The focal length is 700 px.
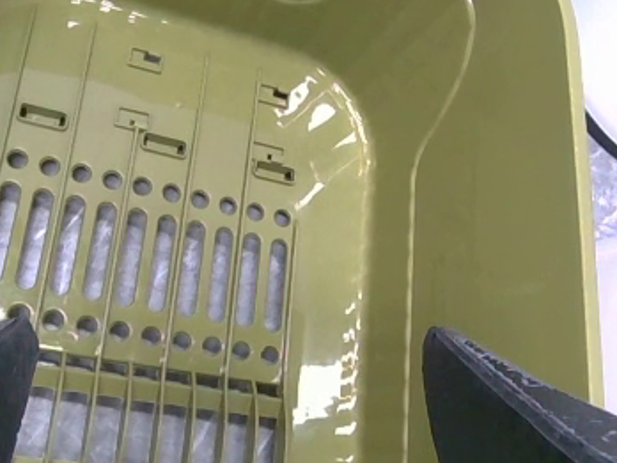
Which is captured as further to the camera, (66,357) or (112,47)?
(112,47)

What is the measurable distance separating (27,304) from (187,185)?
0.103m

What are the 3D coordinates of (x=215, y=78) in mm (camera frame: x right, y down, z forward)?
(-53, -86, 393)

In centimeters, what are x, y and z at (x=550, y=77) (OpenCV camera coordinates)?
(10.1, -6.5, 30.3)

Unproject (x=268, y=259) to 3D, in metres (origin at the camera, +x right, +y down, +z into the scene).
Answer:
(-0.022, 0.016, 0.377)

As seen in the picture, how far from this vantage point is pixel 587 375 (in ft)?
0.820

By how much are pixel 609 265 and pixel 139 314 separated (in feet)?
0.768

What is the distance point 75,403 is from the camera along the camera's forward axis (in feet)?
1.024

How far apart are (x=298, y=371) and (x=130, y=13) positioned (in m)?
0.216

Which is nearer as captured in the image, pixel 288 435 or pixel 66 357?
pixel 66 357

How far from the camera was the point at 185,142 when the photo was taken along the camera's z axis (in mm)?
375

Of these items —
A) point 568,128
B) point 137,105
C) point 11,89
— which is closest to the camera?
point 568,128

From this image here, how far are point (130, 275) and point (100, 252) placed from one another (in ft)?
0.062

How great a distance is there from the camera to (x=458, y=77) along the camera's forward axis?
14.25 inches

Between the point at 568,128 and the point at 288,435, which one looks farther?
the point at 288,435

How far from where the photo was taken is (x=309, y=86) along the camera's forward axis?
0.417 m

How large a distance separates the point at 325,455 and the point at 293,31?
23.3cm

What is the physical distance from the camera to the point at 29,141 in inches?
13.36

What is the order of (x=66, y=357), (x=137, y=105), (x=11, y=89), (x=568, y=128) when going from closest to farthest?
(x=568, y=128), (x=66, y=357), (x=11, y=89), (x=137, y=105)

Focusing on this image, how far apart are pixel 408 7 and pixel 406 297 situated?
0.491 feet

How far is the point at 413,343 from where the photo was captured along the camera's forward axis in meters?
0.347

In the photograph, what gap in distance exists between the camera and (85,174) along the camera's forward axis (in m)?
0.350

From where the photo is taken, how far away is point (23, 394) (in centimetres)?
13.8
